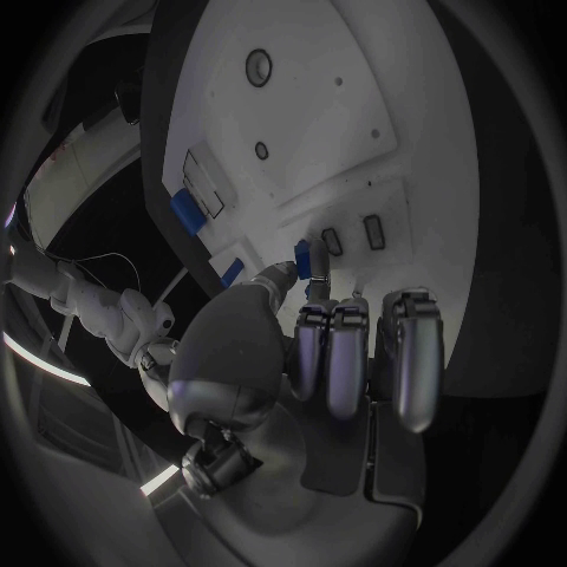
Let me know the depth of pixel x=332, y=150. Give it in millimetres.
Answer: ~86 millimetres
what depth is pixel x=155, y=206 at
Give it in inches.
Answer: ~14.2 inches
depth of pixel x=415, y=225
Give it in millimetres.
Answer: ~89 millimetres
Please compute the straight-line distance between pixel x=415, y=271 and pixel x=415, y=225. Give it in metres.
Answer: ~0.035 metres
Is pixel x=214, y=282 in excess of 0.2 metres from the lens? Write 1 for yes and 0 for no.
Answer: 1
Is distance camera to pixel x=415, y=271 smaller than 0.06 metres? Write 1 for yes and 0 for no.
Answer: 0
